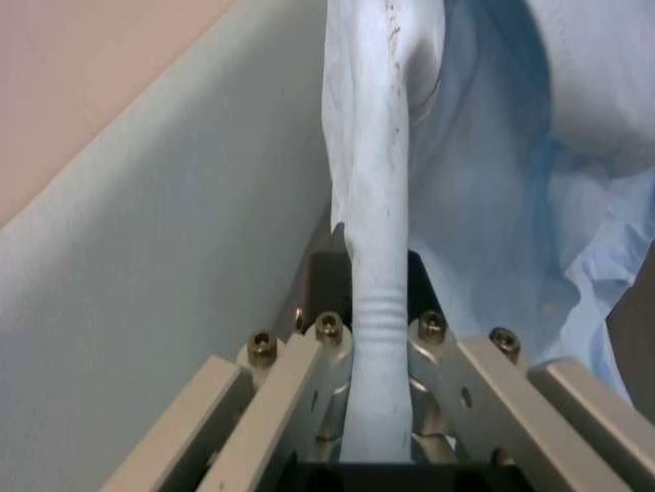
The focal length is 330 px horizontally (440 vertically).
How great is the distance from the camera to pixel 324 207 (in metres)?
0.852
